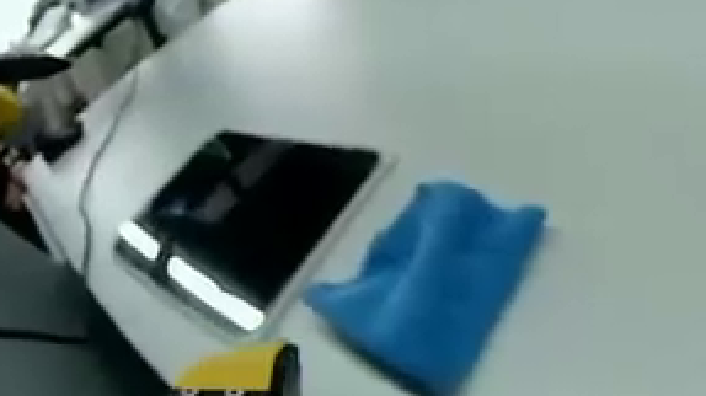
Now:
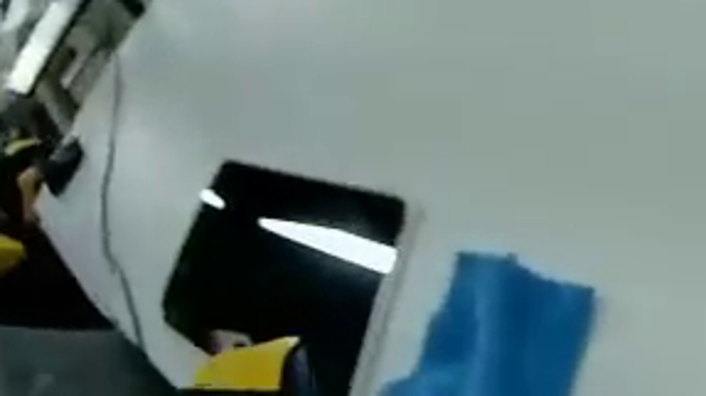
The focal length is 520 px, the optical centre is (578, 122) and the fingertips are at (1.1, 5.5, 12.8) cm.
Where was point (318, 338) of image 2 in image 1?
[262, 255]
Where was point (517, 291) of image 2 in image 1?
[468, 210]
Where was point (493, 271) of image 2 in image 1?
[449, 189]
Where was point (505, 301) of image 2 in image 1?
[454, 217]
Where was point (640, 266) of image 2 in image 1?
[596, 204]
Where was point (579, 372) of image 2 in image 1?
[519, 287]
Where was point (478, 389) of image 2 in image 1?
[406, 291]
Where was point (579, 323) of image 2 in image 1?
[526, 241]
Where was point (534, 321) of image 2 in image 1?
[479, 235]
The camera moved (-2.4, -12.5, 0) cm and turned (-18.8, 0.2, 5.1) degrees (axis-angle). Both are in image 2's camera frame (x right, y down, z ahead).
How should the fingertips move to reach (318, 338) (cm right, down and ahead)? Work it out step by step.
Match in image 1: (262, 255)
Lens distortion: large, but it has little effect on this depth
Without the rotation = (262, 255) rotated by (18.8, -0.2, -5.1) degrees = (276, 108)
Shift in y = 108 - 338 = -230 px
Pixels from centre = 108 - 122 = -14 px
Depth = (focal length * move down - pixels from centre * move ahead) / shift = (520 * (-12.5) - (-14) * 0) / (-230) = (-6500 - 0) / (-230) = -6500 / (-230) = 28.3 cm
Right of the camera ≈ -16.7 cm
Down from the camera ≈ 13.9 cm
Offset = (right, down, depth) - fingertips = (-16.7, 13.9, 28.3) - (1.1, 5.5, 12.8) = (-17.8, 8.4, 15.5) cm
Between the fingers? no
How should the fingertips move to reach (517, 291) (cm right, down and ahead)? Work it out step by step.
Match in image 1: (468, 210)
Lens distortion: small
Without the rotation = (468, 210) rotated by (18.8, -0.2, -5.1) degrees = (467, 48)
Shift in y = 48 - 291 = -243 px
Pixels from centre = 48 - 122 = -74 px
Depth = (focal length * move down - pixels from centre * move ahead) / shift = (520 * (-12.5) - (-74) * 0) / (-243) = (-6500 - 0) / (-243) = -6500 / (-243) = 26.7 cm
Right of the camera ≈ -3.2 cm
Down from the camera ≈ 9.1 cm
Offset = (right, down, depth) - fingertips = (-3.2, 9.1, 26.7) - (1.1, 5.5, 12.8) = (-4.3, 3.6, 13.9) cm
Between the fingers? no
